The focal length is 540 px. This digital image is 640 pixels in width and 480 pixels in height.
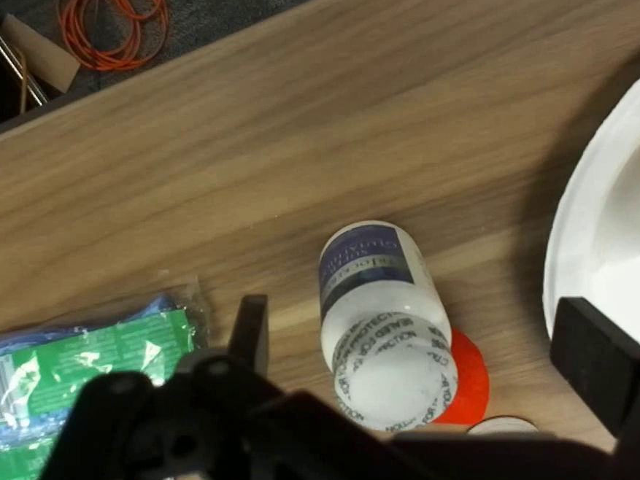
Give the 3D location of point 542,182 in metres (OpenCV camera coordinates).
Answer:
(0.095, -0.025, 0.230)

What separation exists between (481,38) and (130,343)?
0.190m

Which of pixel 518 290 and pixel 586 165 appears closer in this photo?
pixel 586 165

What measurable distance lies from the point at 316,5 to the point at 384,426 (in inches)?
5.95

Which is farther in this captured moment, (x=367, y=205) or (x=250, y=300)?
(x=367, y=205)

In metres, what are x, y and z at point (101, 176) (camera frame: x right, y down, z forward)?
(-0.092, -0.027, 0.224)

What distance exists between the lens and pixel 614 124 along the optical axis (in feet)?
0.665

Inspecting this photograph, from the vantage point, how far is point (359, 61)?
206 mm

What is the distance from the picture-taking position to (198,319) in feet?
0.821

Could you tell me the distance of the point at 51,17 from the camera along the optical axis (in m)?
1.193

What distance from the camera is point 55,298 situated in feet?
0.820

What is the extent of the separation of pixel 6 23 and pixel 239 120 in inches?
49.76

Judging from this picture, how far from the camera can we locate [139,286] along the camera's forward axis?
0.814 ft

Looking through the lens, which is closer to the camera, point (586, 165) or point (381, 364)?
point (381, 364)

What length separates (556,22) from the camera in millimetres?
202

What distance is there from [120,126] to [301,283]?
4.07 inches

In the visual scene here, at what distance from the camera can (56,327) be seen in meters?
0.249

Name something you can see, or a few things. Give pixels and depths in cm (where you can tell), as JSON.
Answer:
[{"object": "white bottle", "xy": [379, 310], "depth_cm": 17.6}, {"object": "green packet", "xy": [83, 380]}, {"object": "table", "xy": [171, 193], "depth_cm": 22.9}, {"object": "plate", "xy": [635, 296], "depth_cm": 25.5}]
